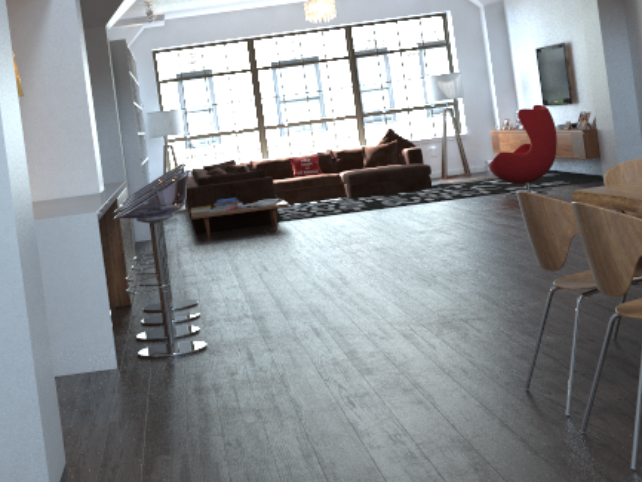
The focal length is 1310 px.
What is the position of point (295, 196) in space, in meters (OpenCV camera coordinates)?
(-0.36, -0.64, 18.91)

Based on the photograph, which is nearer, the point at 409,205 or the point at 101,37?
the point at 101,37

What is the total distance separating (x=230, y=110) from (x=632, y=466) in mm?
16783

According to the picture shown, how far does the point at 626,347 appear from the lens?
20.5 feet

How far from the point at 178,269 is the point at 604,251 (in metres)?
7.81

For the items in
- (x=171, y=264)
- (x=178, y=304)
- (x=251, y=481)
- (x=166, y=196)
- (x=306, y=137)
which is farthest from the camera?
(x=306, y=137)

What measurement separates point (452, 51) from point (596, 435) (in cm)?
1655

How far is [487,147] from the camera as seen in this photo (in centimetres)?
2089

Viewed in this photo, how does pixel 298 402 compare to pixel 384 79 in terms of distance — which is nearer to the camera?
pixel 298 402

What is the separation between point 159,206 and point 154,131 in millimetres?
12710

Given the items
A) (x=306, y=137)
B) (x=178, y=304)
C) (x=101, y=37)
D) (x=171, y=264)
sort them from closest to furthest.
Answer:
1. (x=178, y=304)
2. (x=171, y=264)
3. (x=101, y=37)
4. (x=306, y=137)

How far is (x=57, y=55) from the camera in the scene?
9566 mm

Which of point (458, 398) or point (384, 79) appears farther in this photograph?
point (384, 79)

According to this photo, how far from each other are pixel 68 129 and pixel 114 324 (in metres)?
1.63

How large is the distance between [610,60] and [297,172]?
18.1 ft

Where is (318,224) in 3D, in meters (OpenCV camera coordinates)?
(-0.04, -0.19, 14.87)

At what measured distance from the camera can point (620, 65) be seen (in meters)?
15.4

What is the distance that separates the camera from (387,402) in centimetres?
566

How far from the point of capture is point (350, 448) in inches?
196

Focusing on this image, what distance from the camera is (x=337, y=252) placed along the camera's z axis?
38.4ft

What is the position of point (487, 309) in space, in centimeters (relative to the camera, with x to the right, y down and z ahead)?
(94, 38, 776)

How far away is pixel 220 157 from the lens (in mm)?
20804

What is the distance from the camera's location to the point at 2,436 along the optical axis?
4587 millimetres
